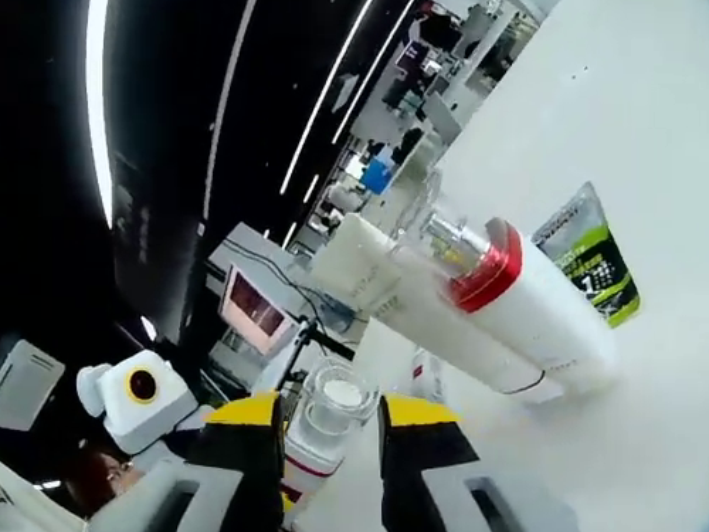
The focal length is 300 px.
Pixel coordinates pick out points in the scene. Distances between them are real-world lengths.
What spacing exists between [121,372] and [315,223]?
5.618 metres

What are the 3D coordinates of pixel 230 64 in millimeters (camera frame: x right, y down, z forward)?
(-1170, -1976, 2258)

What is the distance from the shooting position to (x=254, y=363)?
17.714 feet

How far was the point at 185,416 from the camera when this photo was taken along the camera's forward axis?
186mm

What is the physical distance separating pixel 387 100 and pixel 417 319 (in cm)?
557.7

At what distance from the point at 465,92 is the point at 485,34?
1462 mm

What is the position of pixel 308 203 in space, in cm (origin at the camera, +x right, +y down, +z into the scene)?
(-92.1, -126.0, 590.9)

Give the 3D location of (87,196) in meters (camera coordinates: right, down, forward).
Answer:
(-2.166, -0.572, 1.672)

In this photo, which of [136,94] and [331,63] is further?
[331,63]

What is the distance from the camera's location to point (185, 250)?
0.634 m

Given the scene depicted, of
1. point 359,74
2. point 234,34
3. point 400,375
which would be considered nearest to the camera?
point 400,375

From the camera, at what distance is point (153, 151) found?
228.5cm

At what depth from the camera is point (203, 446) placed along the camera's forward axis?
6.4cm

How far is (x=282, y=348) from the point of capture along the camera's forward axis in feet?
2.707

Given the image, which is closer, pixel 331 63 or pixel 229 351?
pixel 331 63

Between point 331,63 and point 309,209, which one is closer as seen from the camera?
point 331,63

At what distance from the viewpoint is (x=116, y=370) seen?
0.157 m

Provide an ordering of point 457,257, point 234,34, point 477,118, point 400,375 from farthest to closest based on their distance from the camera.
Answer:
point 234,34
point 477,118
point 400,375
point 457,257

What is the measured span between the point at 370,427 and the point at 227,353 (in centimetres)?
575.5

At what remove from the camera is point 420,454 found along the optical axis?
65 mm

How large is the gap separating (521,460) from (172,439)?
253 millimetres

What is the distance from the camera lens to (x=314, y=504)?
346 mm

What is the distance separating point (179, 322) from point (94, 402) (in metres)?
0.778
